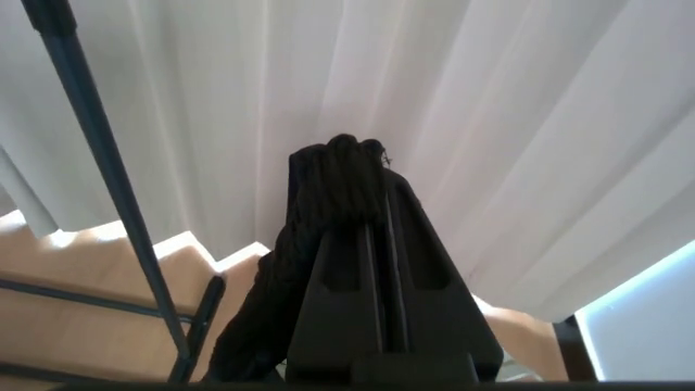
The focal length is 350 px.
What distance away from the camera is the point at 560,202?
711mm

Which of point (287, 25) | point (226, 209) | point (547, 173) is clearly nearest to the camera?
point (287, 25)

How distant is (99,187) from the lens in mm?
862

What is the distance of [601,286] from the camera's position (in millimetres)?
888

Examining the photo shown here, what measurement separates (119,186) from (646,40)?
706mm

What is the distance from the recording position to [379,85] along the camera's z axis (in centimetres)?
58.4

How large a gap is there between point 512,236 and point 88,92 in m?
0.810

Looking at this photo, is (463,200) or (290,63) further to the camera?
(463,200)

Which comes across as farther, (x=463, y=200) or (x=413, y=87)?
(x=463, y=200)

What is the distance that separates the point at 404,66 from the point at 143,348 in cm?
81.5

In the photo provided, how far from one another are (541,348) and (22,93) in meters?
1.374

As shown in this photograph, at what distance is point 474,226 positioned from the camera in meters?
0.800

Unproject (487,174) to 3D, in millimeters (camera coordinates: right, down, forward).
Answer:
(274, -44, 684)

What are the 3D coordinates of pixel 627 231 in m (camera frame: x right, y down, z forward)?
(0.600, 0.074, 0.743)

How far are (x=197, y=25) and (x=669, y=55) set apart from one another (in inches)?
26.77

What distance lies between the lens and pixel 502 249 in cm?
84.6

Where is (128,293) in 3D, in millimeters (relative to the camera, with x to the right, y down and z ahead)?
(-542, 241, 867)

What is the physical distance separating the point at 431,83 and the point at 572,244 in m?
0.537

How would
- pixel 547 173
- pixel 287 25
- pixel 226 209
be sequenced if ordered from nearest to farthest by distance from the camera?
pixel 287 25 → pixel 547 173 → pixel 226 209

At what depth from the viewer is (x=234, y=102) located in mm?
635

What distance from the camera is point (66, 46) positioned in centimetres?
27.8

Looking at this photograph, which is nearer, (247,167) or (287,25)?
(287,25)

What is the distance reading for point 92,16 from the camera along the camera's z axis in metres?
0.550
